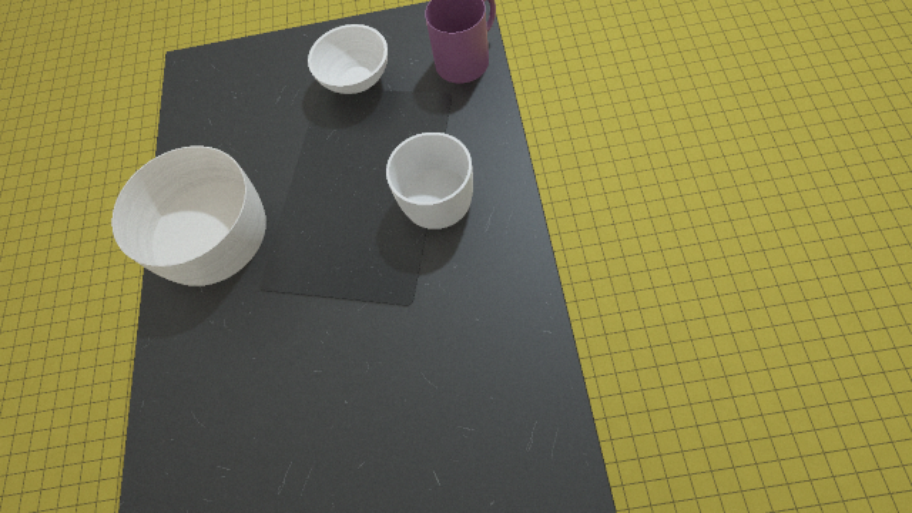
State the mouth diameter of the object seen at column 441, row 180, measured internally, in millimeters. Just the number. 112
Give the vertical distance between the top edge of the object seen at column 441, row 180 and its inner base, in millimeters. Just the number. 77
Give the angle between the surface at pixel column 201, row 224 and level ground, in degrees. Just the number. 0
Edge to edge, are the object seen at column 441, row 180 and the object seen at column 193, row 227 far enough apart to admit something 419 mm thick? no
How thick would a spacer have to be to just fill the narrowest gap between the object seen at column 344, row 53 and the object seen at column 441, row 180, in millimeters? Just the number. 159
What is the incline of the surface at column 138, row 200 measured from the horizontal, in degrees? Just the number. 87
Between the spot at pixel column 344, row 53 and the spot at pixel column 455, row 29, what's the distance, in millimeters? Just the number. 195
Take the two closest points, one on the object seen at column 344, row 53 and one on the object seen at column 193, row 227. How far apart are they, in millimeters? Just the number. 191
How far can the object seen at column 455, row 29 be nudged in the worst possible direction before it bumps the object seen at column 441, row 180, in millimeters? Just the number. 166
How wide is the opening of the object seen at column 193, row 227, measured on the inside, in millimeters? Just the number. 192
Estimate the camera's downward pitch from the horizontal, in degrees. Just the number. 64
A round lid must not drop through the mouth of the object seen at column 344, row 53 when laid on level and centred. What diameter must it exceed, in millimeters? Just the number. 122
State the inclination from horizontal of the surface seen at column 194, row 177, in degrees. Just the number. 82
